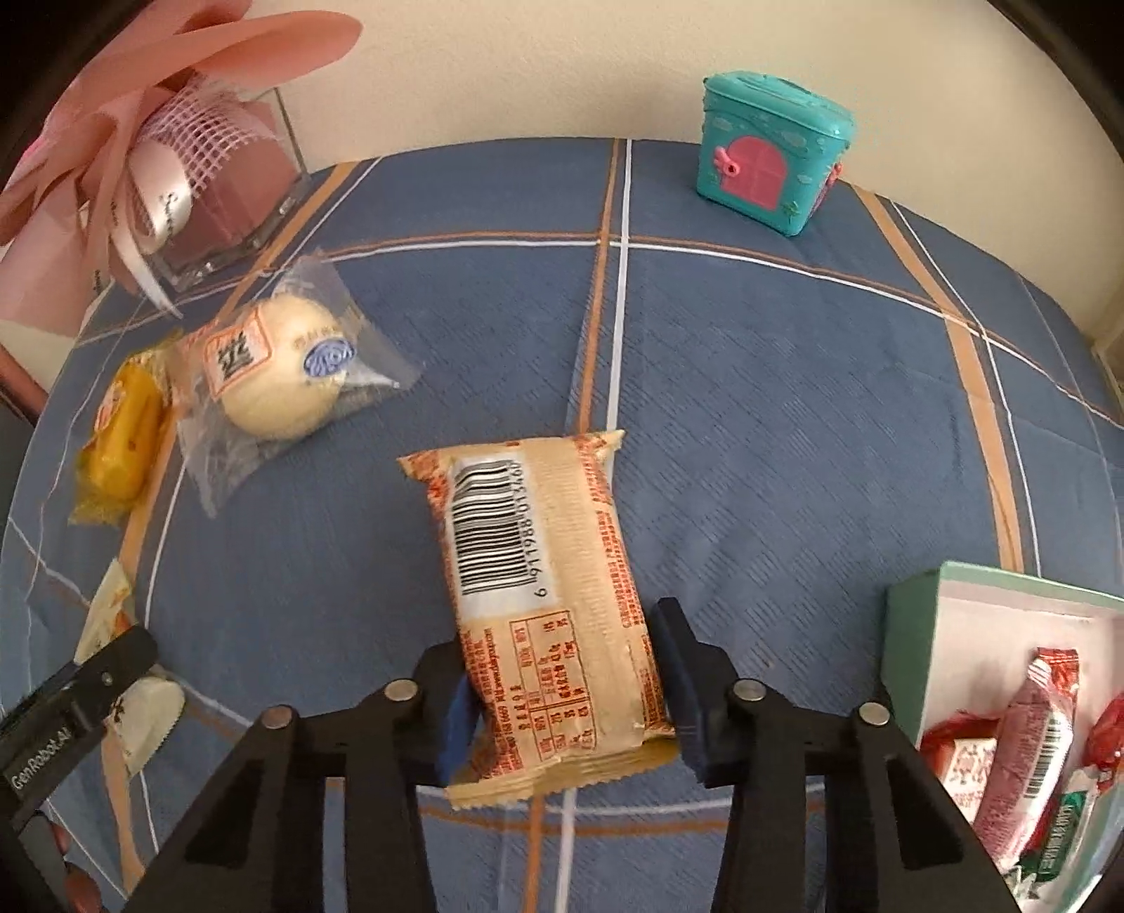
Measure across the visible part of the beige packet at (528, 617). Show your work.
Actual size ~ 4.3 cm
Edge pixels: (457, 628), (639, 601)
Size in the image = sqrt((639 - 457)**2 + (628 - 601)**2) = 184 px
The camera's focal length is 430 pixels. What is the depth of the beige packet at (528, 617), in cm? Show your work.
Distance = focal length * actual size / size in the image = 430 * 4.3 / 184 = 10.0 cm
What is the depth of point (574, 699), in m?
0.09
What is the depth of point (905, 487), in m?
0.14
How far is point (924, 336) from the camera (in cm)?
16.4
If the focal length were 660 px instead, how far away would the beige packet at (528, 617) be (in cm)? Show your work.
Distance = focal length * actual size / size in the image = 660 * 4.3 / 184 = 15.4 cm
